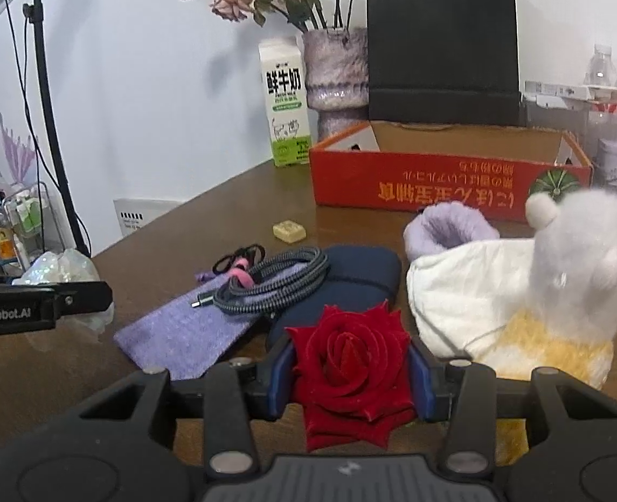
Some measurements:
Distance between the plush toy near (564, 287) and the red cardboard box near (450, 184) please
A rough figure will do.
around 29 cm

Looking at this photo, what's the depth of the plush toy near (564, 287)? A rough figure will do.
around 13 cm

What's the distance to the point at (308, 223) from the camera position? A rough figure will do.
around 45 cm

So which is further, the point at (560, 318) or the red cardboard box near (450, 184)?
the red cardboard box near (450, 184)

